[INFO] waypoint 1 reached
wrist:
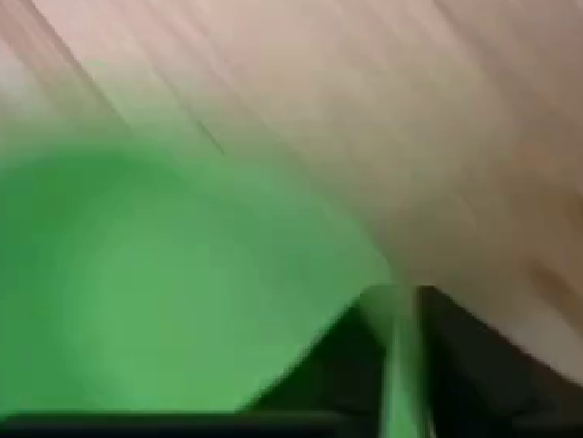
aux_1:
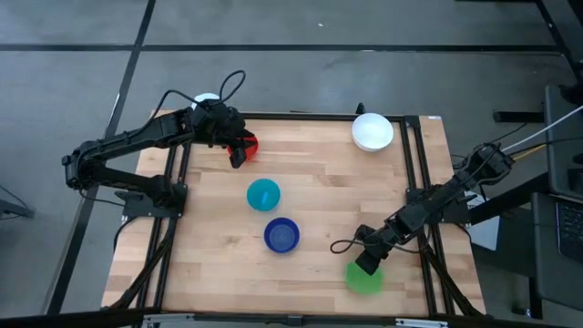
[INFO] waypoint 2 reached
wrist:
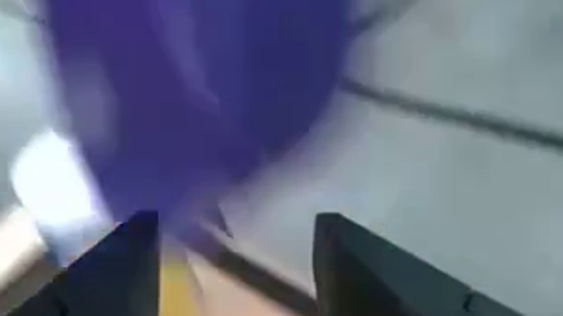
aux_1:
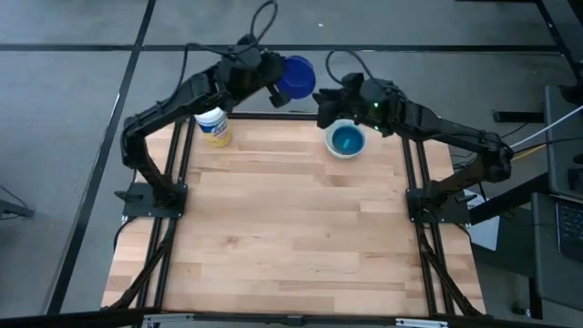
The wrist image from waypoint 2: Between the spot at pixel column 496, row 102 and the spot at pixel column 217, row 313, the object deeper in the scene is the spot at pixel column 496, row 102.
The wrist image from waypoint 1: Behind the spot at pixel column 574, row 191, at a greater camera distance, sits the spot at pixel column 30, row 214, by 6.5 centimetres.
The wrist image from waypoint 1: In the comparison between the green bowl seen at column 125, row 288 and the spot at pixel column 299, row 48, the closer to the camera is the spot at pixel column 299, row 48.
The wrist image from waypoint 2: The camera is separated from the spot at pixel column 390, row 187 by 193.5 centimetres.
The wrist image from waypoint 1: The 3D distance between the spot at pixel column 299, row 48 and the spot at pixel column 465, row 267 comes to 5.7 centimetres.
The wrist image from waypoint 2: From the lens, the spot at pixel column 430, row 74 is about 232.5 centimetres away.
